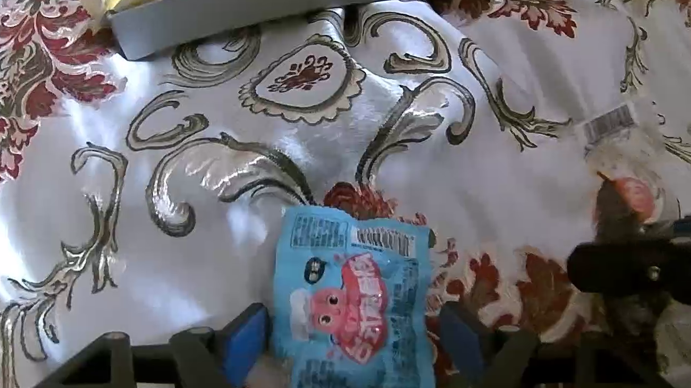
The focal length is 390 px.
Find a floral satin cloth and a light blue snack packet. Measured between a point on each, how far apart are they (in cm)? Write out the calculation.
Floral satin cloth: at (98, 191), depth ≈ 14.4 cm
Light blue snack packet: at (351, 283), depth ≈ 14.4 cm
Gap in the image plane ≈ 11.5 cm
Depth gap = 14.4 - 14.4 = 0.0 cm
Straight-line distance = √(gap in the image plane² + depth gap²) = √(11.5² + 0.0²) = 11.5 cm
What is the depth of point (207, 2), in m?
0.196
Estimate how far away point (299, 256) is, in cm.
14.9
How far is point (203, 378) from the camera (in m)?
0.074
